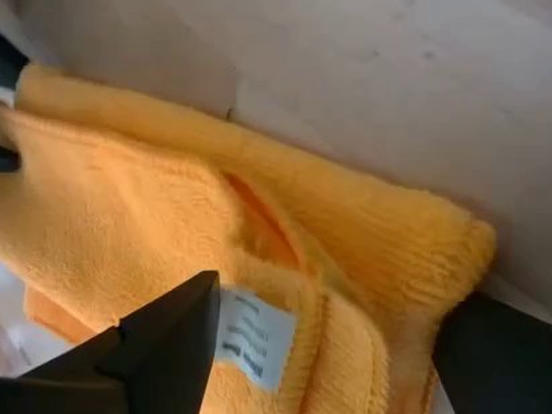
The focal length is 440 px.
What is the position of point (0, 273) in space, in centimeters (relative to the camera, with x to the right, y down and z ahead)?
(-15.9, 3.9, 25.0)

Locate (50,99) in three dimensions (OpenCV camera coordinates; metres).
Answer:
(-0.084, -0.040, 0.163)

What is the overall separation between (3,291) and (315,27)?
0.244 m

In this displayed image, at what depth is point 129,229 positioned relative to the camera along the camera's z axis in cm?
14.5

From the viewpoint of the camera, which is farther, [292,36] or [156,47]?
[156,47]

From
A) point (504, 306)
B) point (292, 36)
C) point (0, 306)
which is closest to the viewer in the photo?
point (504, 306)

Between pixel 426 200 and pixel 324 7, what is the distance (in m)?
0.049

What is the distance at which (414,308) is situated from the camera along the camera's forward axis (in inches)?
3.68

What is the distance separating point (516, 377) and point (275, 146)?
0.239 ft

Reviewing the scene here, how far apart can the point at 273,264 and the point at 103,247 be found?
0.075 metres

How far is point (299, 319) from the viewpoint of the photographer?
4.03 inches

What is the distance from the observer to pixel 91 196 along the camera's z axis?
0.154 meters

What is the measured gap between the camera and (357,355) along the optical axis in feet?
0.321

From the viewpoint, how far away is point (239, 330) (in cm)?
11.1

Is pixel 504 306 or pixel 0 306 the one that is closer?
pixel 504 306

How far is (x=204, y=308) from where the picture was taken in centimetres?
8.8

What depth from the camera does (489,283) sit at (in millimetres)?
90

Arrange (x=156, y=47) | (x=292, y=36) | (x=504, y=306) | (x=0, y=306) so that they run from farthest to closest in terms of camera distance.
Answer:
(x=0, y=306) → (x=156, y=47) → (x=292, y=36) → (x=504, y=306)

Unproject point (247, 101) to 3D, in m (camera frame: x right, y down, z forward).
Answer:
(-0.008, -0.028, 0.117)

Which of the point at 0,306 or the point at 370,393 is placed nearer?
the point at 370,393

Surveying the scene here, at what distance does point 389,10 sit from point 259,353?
0.276 feet

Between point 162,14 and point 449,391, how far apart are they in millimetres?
125

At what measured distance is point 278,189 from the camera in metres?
0.113
